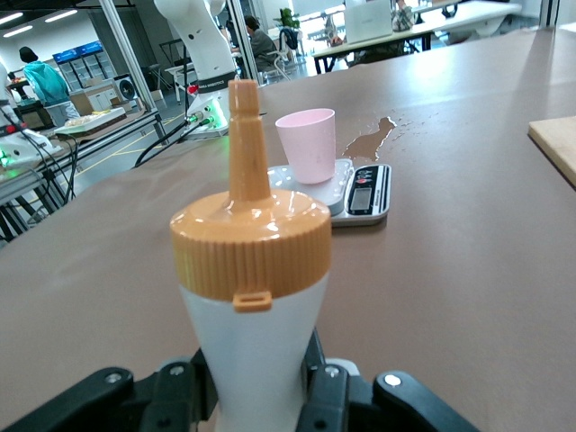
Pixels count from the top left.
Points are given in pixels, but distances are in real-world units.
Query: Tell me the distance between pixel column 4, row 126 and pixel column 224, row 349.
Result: 1671 millimeters
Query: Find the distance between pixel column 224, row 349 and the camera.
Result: 105 millimeters
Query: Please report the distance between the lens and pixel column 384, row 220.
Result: 420 millimeters
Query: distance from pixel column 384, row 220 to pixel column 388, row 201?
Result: 24 millimeters
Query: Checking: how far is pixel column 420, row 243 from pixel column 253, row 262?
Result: 318 millimeters
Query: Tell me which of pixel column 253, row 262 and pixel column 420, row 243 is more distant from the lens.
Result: pixel column 420, row 243
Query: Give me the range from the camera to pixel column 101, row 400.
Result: 97 millimeters
